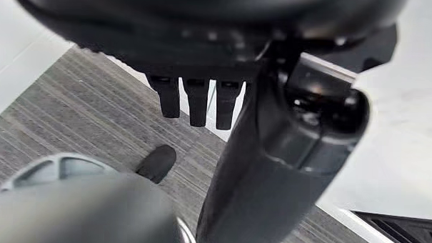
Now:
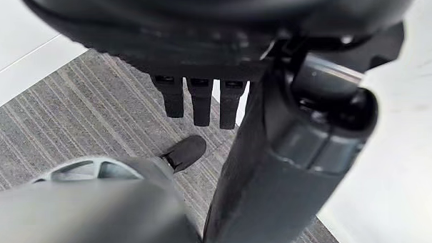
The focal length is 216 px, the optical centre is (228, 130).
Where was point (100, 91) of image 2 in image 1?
[51, 125]
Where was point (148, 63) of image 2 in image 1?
on the gripper
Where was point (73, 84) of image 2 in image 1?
[20, 125]
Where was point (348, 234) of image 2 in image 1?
[329, 200]
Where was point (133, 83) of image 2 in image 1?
[85, 108]
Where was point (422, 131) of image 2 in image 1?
hidden
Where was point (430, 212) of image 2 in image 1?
[376, 159]
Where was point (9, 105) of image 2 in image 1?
out of view
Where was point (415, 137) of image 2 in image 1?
hidden
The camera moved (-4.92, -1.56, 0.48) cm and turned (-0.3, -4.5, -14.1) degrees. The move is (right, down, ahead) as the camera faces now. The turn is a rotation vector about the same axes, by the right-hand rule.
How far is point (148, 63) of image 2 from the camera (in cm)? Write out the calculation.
Same point in image 1: it moves with the camera, so can't triangulate
Depth by eye ≈ 8.6 cm
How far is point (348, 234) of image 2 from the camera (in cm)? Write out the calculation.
Same point in image 1: (329, 200)
Lens distortion: small
With the camera's turn undone = (329, 200) rotated by (0.3, 4.5, 14.1) degrees = (329, 227)
Parallax in x = 329 - 348 = -19 px
Pixels from centre = 329 - 228 = 101 px
Depth = (focal length * move right - pixels from centre * move ahead) / parallax = (216 * (-4.92) - 101 * 0.48) / (-19) = (-1062.72 - 48.48) / (-19) = -1111.2 / (-19) = 58.5 cm
